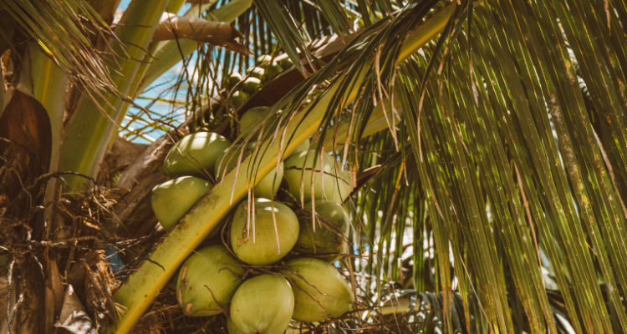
Q: From the bunch of coconut located at (261, 235), how far is the young coconut located at (318, 290), in centimeters? Number only.
A: 22
Q: Is the gap between the camera and the young coconut located at (318, 290) smaller than 300 centimeters? Answer yes or no.
A: Yes
Q: How far is the point at (177, 154) located from the unripe coconut located at (208, 281), in centimeters? Number only.
A: 41
Q: Distance of the bunch of coconut located at (261, 235) from the lens, in centimeters? Number only.
A: 170
Q: So how far away from us is the unripe coconut located at (208, 281) in this picture, in centimeters? Number only.
A: 173
Q: distance the point at (83, 227) and the point at (237, 216)
In centimeters, please. Number only.
A: 47
Q: please estimate depth for the point at (83, 227)
In centimeters, please. Number only.
A: 187
Q: Could you estimate how far the point at (237, 216) is from the camera, in centimeters? Number only.
A: 175
